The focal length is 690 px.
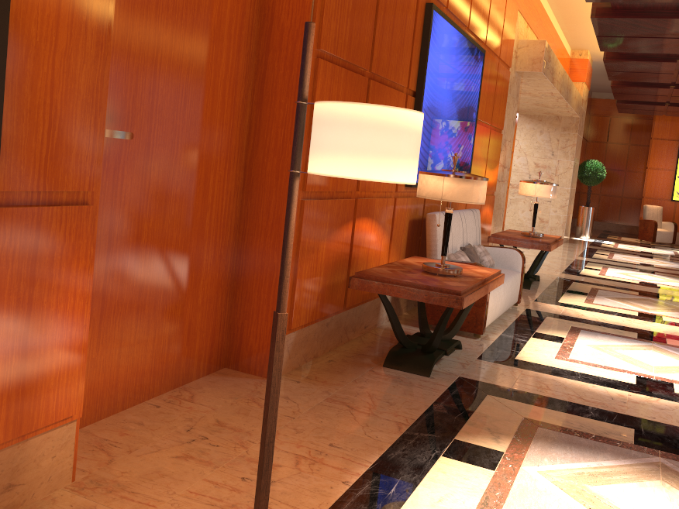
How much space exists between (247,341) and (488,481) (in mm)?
1623

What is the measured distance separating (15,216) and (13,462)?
0.84m

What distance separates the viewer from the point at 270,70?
12.5ft

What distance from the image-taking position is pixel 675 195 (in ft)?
60.0

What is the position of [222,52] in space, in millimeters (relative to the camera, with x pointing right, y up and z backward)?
(-618, 1064, -3551)

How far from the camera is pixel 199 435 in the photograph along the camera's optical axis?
10.2 feet

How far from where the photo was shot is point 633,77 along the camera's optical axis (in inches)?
476

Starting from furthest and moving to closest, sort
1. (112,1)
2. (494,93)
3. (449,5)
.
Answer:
(494,93)
(449,5)
(112,1)

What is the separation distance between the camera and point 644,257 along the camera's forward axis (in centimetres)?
1375

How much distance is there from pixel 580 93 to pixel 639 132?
6.99 metres

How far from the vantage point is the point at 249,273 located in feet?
13.0

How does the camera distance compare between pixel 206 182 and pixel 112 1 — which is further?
pixel 206 182

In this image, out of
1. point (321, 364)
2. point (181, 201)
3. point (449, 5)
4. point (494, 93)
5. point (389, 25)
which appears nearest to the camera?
point (181, 201)

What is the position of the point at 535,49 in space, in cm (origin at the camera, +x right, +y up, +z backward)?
(264, 275, -910)

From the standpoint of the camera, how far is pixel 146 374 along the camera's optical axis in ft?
11.2

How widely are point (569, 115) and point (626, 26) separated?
20.4ft

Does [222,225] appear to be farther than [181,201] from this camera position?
Yes

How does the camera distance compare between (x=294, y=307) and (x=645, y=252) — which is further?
(x=645, y=252)

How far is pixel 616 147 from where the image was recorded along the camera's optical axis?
20.8 metres

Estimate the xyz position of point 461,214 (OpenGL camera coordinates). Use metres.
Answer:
(1.12, 0.37, -6.32)

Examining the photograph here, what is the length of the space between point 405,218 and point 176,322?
256cm

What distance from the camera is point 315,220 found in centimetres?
404

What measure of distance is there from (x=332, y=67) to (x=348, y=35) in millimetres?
281
